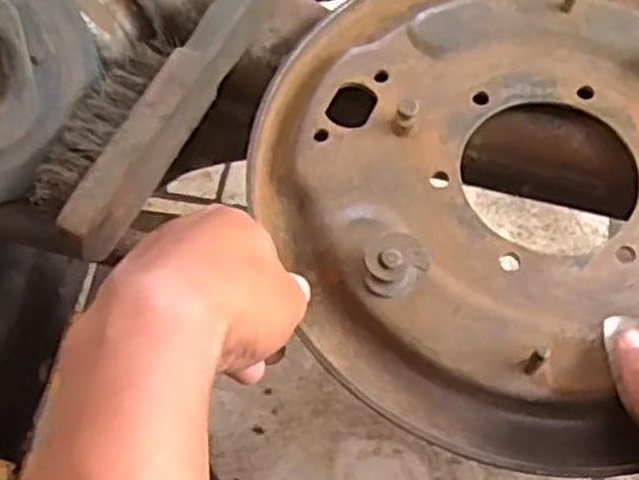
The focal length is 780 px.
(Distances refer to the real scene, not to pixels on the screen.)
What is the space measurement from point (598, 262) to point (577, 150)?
9.7 centimetres

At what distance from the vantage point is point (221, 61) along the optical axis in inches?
16.77

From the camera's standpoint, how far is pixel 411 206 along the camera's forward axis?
0.397 metres

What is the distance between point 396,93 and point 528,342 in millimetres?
156

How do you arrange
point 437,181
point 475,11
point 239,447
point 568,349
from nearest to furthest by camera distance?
point 568,349 < point 437,181 < point 475,11 < point 239,447

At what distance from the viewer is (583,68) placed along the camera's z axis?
1.446ft

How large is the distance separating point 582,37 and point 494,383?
0.216 m

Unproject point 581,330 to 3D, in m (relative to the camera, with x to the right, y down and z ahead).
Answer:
(0.123, 0.043, 0.361)

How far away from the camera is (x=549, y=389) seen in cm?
34.9

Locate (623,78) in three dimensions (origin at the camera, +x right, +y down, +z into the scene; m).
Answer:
(0.167, -0.087, 0.435)

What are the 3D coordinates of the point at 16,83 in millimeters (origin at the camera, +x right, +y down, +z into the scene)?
(-149, -76, 397)

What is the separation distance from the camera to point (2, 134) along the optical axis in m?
0.399

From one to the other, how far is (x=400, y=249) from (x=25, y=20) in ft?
0.725

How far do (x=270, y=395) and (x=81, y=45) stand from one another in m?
0.400

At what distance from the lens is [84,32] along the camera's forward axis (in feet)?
1.395

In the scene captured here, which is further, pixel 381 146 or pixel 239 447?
pixel 239 447

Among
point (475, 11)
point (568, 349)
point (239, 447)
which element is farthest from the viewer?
point (239, 447)

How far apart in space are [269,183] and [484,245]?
11.7 centimetres

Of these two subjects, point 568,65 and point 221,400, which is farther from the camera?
point 221,400

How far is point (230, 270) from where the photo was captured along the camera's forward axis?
27.7 centimetres

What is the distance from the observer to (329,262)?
1.267ft

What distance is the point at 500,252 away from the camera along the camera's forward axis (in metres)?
0.385

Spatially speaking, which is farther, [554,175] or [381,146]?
[554,175]
